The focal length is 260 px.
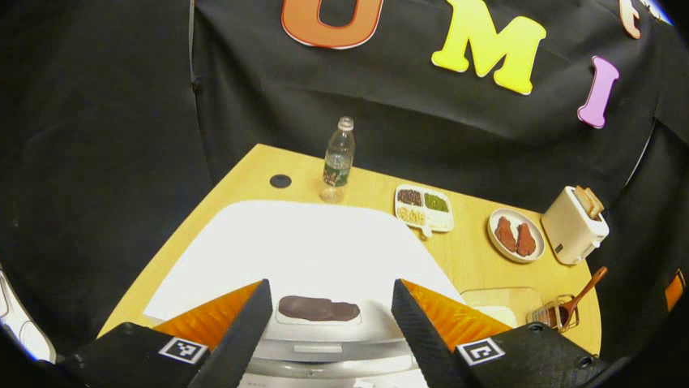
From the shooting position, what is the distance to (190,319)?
0.303 ft

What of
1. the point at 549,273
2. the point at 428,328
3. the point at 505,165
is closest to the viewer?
the point at 428,328

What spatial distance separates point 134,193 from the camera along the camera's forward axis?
593mm

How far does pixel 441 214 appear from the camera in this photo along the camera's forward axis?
0.583 meters

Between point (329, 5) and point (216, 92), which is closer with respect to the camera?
point (329, 5)

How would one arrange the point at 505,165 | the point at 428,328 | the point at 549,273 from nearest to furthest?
the point at 428,328 < the point at 549,273 < the point at 505,165

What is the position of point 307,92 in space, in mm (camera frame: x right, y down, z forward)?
(-104, -320, 669)

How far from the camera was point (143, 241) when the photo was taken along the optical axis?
0.677m

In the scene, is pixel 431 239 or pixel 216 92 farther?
pixel 216 92

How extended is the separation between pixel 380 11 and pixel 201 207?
2.276ft

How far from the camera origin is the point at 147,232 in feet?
2.250

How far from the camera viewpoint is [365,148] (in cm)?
77.4

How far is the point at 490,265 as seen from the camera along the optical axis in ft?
1.597

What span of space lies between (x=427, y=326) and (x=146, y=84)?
0.792m

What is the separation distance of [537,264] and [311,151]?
75.1 cm

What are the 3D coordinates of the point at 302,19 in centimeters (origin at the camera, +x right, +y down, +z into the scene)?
(-11.1, -52.4, 53.3)

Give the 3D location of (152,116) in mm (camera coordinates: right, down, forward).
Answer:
(-545, -239, 554)

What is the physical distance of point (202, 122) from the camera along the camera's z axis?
0.745m

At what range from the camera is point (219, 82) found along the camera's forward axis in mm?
656

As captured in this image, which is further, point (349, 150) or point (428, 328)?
point (349, 150)

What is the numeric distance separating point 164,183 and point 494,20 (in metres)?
1.145

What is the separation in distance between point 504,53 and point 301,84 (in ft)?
1.964

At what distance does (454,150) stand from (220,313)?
2.605 feet
